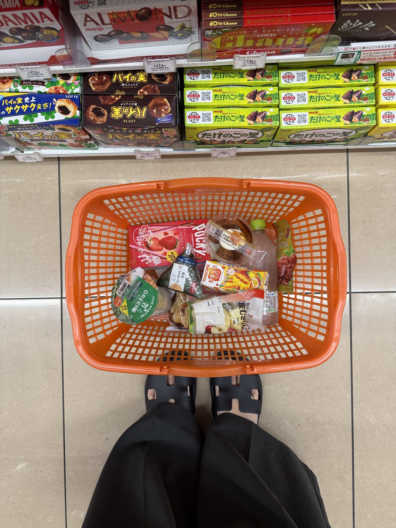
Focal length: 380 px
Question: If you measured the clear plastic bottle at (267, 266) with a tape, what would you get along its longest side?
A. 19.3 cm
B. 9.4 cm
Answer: A. 19.3 cm

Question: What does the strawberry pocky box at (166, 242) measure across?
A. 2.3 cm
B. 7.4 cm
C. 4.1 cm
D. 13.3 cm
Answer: B. 7.4 cm

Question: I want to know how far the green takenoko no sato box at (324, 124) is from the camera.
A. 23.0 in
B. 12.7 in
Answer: A. 23.0 in

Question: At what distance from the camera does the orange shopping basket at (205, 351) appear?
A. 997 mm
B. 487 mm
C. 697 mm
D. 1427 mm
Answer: C. 697 mm

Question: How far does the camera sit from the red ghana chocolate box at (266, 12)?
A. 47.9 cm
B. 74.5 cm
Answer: A. 47.9 cm

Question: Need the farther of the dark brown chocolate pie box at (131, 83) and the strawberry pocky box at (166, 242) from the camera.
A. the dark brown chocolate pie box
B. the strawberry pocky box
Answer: B. the strawberry pocky box

